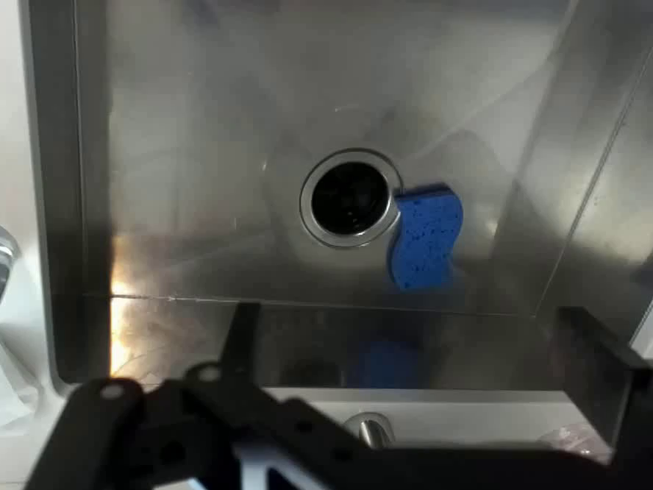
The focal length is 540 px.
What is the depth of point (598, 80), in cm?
50.8
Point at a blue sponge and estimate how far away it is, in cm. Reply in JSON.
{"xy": [432, 210], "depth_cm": 55.8}
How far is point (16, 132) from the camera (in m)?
0.350
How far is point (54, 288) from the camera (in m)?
0.436
